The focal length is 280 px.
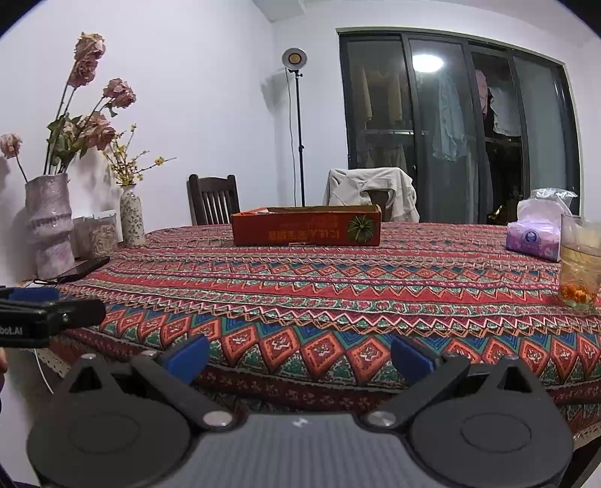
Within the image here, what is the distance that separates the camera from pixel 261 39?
165.6 cm

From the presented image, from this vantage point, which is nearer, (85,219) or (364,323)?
(364,323)

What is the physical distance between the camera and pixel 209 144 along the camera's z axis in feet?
4.17

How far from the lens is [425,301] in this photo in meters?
0.28

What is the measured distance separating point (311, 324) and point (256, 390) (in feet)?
0.25

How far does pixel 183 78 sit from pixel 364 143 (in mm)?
1694

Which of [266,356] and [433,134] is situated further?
[433,134]

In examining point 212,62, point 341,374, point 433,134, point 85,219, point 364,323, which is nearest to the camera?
point 341,374

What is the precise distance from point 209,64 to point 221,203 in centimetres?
81.5

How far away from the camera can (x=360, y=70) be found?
194.7 centimetres

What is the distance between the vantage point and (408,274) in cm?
36.4

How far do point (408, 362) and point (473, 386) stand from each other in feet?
0.12

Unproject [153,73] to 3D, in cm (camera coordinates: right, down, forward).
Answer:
(-60.6, -81.6, 80.9)

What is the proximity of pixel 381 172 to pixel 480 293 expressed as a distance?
4.312 ft

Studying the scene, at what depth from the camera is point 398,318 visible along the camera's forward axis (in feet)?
0.81

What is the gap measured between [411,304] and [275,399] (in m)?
0.17

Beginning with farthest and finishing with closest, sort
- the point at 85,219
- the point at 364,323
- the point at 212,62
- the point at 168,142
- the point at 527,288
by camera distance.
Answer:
the point at 212,62 → the point at 168,142 → the point at 85,219 → the point at 527,288 → the point at 364,323

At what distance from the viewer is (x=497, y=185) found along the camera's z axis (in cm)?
271.6

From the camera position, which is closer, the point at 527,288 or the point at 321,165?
the point at 527,288

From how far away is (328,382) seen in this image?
0.19m

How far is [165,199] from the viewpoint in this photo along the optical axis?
1.02 metres

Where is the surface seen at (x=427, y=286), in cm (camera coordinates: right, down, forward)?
(15.3, 1.9, 31.3)

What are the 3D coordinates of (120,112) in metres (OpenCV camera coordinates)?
(-0.638, -0.561, 0.711)
